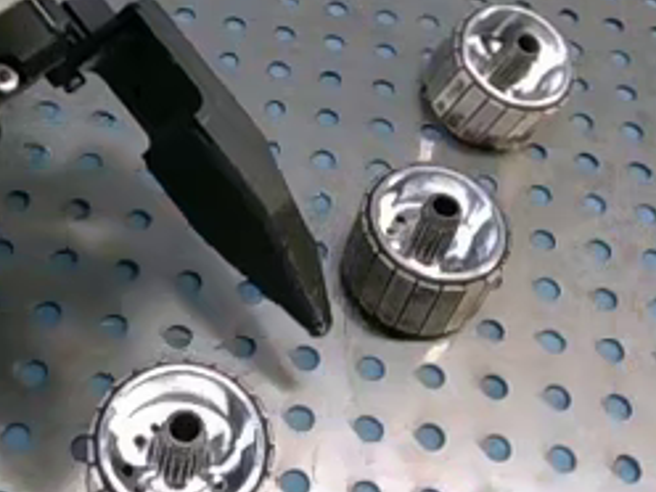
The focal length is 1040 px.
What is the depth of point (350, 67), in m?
0.298
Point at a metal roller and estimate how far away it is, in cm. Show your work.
Location: (427, 244)
Edges: (388, 328), (464, 176)
Size in the image = √((464 - 388)² + (328 - 176)²) = 170 px
Physical size ≈ 3.9 cm
Depth = focal length · physical size / size in the image = 1040 · 3.9 / 170 = 23.9 cm
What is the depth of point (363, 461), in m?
0.222
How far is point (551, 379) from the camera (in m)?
0.240
